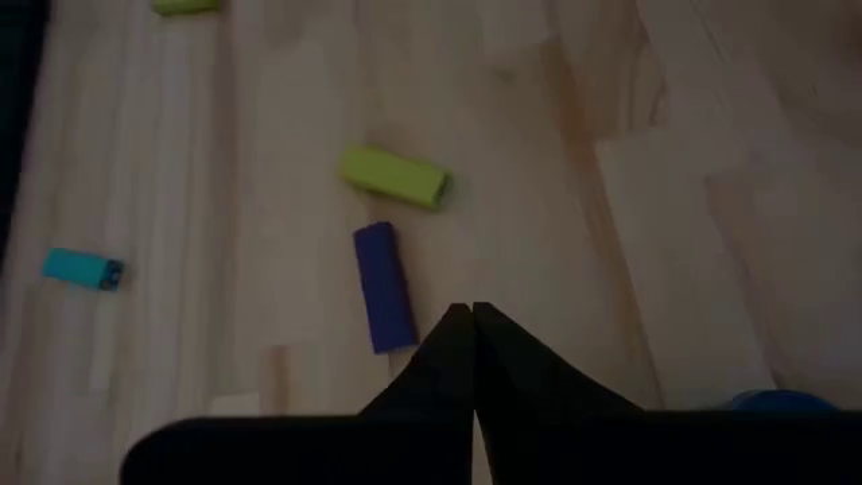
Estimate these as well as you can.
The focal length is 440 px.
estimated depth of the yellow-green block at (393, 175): 0.27 meters.
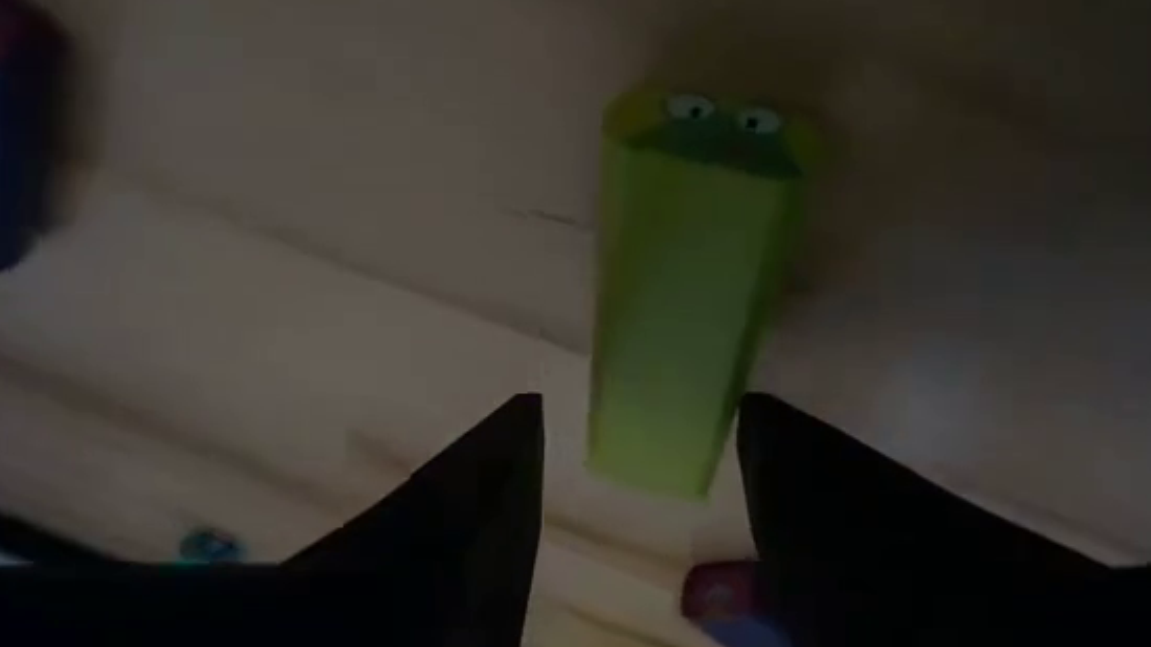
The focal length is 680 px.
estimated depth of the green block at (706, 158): 0.08 meters.
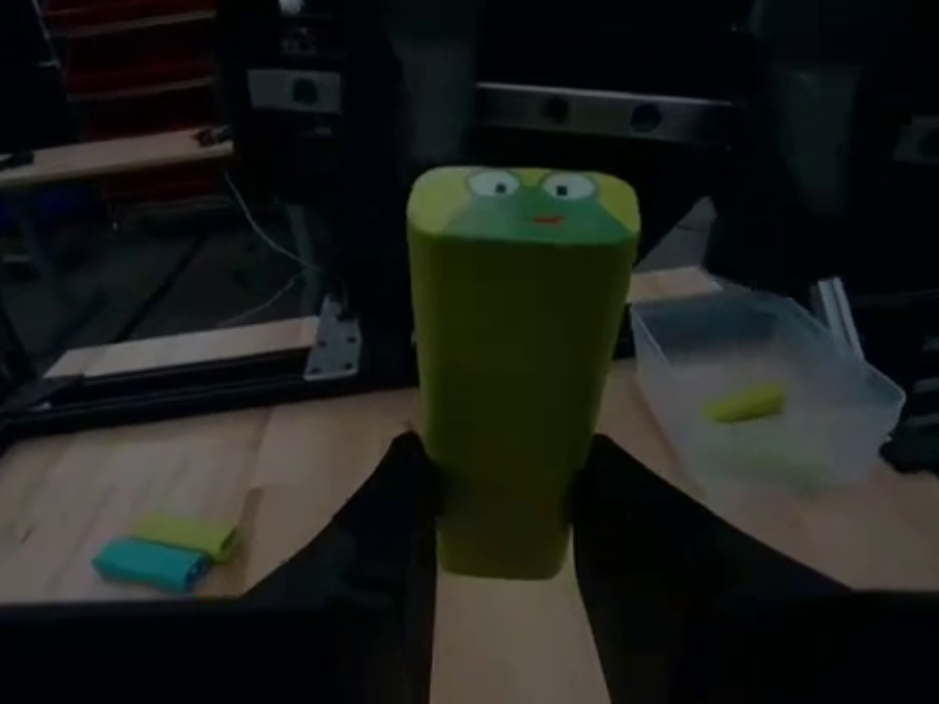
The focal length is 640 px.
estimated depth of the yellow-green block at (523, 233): 0.07 meters.
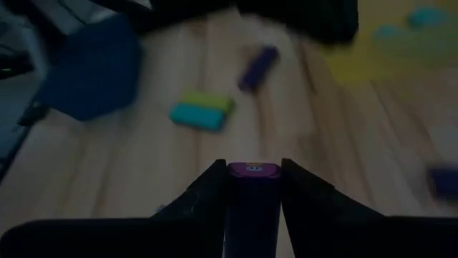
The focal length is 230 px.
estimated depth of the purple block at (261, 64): 0.31 meters.
